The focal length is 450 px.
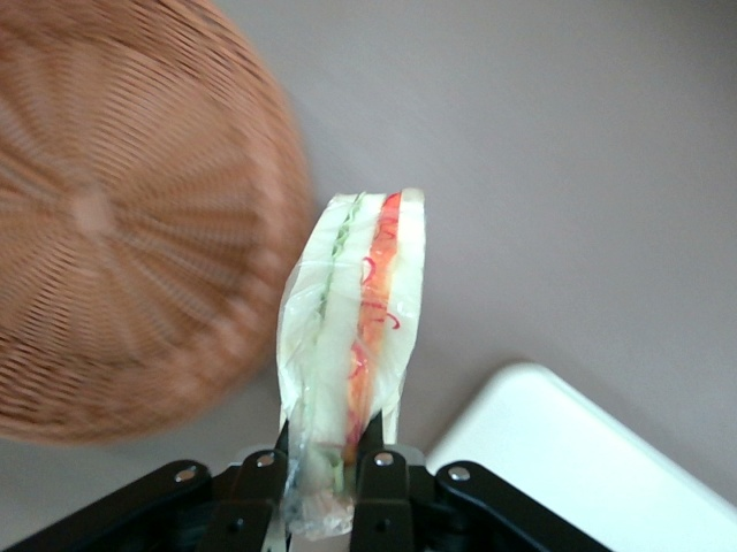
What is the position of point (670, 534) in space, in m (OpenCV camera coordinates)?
(0.249, 0.210, 0.370)

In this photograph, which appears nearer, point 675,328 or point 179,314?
point 179,314

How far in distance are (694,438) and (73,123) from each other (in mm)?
514

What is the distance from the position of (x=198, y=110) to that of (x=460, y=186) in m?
0.183

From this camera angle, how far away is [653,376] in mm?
348

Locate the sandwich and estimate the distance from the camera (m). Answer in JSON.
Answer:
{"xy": [352, 335], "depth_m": 0.143}

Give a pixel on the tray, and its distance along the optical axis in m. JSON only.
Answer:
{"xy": [587, 450], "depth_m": 0.353}

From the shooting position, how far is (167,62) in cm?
28.3

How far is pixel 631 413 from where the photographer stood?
1.155 feet

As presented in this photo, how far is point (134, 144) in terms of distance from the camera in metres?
0.291

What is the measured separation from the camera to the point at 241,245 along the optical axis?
0.304 meters

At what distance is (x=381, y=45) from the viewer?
0.299m

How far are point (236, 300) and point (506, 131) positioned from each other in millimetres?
221

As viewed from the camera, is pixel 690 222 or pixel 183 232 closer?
pixel 183 232

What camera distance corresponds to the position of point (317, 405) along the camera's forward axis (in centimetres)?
13.5

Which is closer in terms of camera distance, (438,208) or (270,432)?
(438,208)

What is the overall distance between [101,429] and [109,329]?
6.8cm

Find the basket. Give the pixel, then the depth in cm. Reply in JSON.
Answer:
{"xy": [108, 219], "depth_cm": 29.8}

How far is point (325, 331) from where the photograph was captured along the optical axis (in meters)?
0.143

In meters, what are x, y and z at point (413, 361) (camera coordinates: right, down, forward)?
(0.032, 0.060, 0.338)
